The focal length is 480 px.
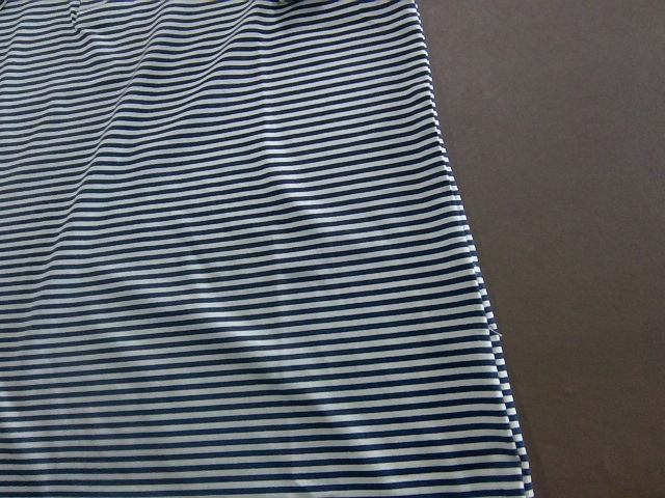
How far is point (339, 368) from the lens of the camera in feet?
0.893

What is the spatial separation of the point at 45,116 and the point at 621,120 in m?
0.402

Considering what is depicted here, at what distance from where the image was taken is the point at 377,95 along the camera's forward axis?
0.316 meters

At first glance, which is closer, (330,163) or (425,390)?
(425,390)

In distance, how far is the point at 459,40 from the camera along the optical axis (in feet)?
1.018

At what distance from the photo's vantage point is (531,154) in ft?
0.932

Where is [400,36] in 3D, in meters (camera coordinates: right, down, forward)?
(0.044, -0.141, 0.321)

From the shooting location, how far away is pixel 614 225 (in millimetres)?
266

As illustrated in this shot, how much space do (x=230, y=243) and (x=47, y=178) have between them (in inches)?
6.21

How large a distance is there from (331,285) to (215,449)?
0.115m

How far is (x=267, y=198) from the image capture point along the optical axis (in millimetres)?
310

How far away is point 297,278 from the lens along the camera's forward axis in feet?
0.954

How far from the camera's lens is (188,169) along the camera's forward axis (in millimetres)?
332

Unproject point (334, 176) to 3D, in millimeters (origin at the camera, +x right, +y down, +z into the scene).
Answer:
(0, -45, 306)

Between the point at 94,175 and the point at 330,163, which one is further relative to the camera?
the point at 94,175

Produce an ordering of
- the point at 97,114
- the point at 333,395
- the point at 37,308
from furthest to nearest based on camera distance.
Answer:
1. the point at 97,114
2. the point at 37,308
3. the point at 333,395

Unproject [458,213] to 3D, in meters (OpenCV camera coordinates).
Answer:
(0.073, -0.020, 0.282)

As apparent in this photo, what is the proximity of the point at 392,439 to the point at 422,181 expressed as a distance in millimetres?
149

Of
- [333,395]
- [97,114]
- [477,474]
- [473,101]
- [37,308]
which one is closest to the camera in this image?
[477,474]

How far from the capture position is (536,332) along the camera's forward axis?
0.260m

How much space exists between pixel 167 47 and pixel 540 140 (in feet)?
0.898

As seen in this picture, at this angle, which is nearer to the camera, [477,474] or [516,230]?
[477,474]

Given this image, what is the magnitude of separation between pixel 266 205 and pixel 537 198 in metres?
0.164
